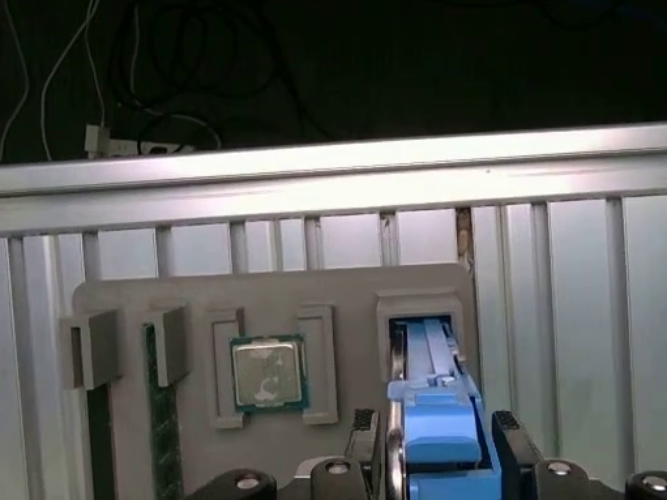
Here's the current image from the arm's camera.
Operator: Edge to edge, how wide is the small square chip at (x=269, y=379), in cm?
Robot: I'd estimate 3.4 cm.
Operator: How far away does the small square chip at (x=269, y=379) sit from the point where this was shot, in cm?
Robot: It's about 25.3 cm away.
